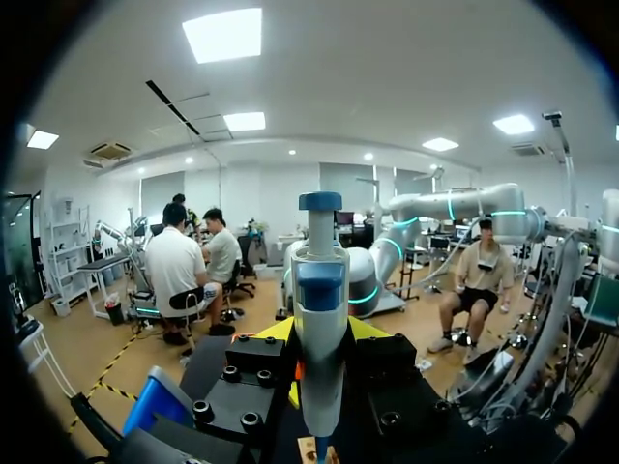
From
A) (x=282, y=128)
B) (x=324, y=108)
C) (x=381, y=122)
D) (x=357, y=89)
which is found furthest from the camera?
(x=282, y=128)

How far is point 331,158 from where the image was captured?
16.099 ft

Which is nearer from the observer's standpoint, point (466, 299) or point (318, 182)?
point (466, 299)

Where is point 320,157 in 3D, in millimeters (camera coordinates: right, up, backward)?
(34, 2079, -4742)

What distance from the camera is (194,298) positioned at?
123.1cm

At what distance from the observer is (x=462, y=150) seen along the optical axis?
3506 millimetres

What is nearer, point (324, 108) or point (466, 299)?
point (466, 299)

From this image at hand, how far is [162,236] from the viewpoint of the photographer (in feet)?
3.924

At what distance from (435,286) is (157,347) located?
12.440 feet

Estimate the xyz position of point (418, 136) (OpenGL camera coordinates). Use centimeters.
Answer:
(190.3, 202.2, -324.6)

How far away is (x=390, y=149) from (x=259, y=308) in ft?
13.036

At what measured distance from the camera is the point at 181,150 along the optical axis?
116.25 inches

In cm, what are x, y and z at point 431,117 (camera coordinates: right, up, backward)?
(169.6, 187.7, -233.4)

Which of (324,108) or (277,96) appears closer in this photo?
(277,96)

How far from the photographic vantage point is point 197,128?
2437 mm

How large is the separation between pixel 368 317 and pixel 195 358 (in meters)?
2.043

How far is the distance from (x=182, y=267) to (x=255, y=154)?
3.646m

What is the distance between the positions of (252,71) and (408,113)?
2171 millimetres

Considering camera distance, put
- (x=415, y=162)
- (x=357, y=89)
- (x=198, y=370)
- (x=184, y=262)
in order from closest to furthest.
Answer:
(x=198, y=370) < (x=184, y=262) < (x=357, y=89) < (x=415, y=162)

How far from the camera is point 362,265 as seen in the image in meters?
0.436

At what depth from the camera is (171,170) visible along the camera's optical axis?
4123 millimetres

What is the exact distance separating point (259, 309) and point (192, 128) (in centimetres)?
290.0

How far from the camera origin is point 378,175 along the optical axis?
5.848 metres
